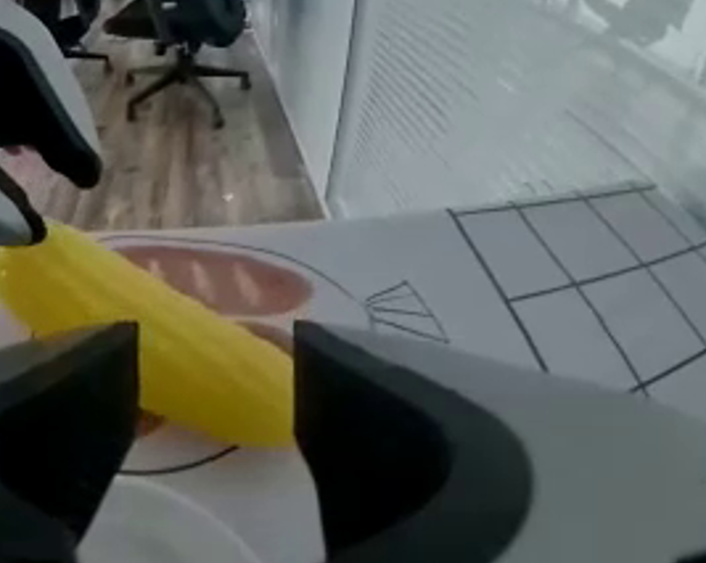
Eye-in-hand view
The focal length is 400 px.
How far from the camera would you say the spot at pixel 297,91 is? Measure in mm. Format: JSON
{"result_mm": 1414}

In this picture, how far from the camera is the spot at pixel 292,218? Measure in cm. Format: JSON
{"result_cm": 125.3}

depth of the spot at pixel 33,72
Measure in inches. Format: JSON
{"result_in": 4.7}

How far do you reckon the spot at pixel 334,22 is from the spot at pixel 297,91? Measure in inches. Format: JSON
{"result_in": 20.1}

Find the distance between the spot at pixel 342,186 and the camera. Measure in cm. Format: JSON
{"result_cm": 114.2}

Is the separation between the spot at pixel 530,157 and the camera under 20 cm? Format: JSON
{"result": false}

